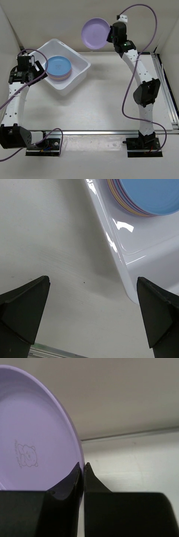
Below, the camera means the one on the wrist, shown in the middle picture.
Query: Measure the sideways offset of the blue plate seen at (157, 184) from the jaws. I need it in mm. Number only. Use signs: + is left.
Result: -124
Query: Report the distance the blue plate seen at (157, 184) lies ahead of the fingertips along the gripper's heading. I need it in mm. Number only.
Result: 241
